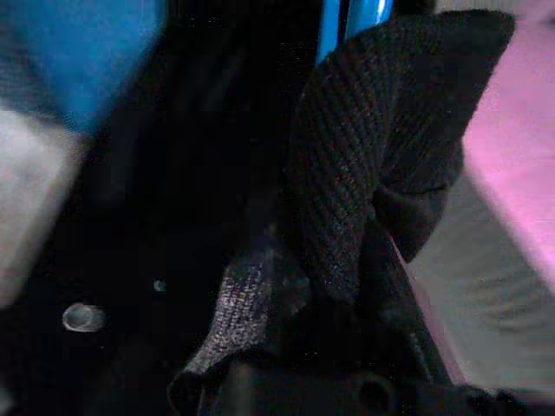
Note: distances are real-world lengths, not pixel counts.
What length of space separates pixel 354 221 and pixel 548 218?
537 millimetres

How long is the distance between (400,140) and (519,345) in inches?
22.39

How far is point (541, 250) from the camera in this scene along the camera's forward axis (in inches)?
17.24

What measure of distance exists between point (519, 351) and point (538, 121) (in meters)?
0.369

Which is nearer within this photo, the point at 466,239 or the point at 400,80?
the point at 400,80

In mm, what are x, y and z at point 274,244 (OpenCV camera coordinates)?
(0, 7, 61)

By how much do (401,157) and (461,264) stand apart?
0.521m

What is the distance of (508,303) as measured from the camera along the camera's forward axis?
1.567 feet

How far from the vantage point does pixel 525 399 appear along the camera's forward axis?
6.8 cm

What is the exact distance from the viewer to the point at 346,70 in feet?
0.190

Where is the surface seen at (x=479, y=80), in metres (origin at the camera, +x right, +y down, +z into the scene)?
(0.043, -0.026, 0.074)

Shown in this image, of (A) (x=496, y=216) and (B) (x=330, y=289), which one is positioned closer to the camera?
(B) (x=330, y=289)

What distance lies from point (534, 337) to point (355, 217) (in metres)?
0.551

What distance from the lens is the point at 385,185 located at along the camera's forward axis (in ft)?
0.290

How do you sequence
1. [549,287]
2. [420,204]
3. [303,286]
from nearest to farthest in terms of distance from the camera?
[303,286]
[420,204]
[549,287]

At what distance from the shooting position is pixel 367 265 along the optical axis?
2.54 inches

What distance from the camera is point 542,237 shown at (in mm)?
449

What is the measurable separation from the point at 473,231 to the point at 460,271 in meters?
0.079

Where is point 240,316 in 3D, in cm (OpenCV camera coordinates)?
(-0.6, 2.0, 6.2)

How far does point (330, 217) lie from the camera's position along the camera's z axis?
60 mm

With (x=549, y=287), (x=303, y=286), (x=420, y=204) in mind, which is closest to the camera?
(x=303, y=286)

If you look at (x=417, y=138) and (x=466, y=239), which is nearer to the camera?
(x=417, y=138)

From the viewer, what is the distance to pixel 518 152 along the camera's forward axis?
1.727 ft
